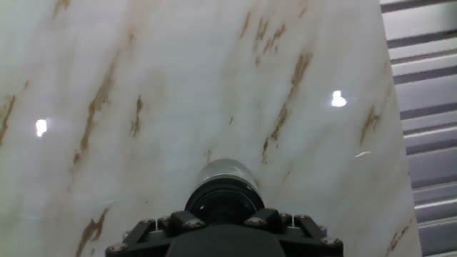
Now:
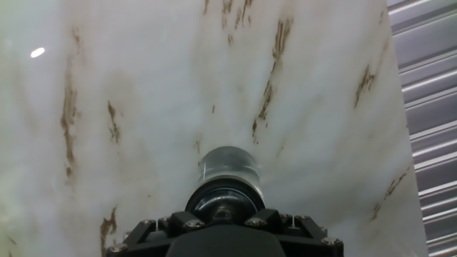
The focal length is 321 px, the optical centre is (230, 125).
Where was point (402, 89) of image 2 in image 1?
[404, 136]
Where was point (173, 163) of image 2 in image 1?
[181, 169]
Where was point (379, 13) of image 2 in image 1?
[383, 63]
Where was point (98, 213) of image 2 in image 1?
[88, 212]
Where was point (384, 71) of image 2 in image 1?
[387, 114]
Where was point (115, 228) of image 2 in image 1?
[99, 234]
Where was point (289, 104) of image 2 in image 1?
[300, 129]
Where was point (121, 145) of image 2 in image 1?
[136, 141]
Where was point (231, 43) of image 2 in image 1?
[258, 64]
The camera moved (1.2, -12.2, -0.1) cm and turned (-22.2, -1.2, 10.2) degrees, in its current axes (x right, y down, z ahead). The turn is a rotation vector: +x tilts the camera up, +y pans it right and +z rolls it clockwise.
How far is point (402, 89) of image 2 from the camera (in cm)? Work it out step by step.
Same point in image 1: (404, 136)
Lens distortion: small
Without the rotation = (404, 136) rotated by (22.2, 1.2, -10.2) degrees = (416, -30)
Disparity in y = -30 - 89 = -119 px
Pixels from centre = -30 - 125 = -155 px
Depth = (focal length * move down - pixels from centre * move ahead) / disparity = (321 * (-12.2) - (-155) * (-0.1)) / (-119) = (-3916.2 - 15.5) / (-119) = -3931.7 / (-119) = 33.0 cm
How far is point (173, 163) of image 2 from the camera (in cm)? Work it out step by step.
Same point in image 1: (181, 169)
Lens distortion: small
Without the rotation = (181, 169) rotated by (22.2, 1.2, -10.2) degrees = (185, 51)
Disparity in y = 51 - 163 = -112 px
Pixels from centre = 51 - 125 = -74 px
Depth = (focal length * move down - pixels from centre * move ahead) / disparity = (321 * (-12.2) - (-74) * (-0.1)) / (-112) = (-3916.2 - 7.4) / (-112) = -3923.6 / (-112) = 35.0 cm
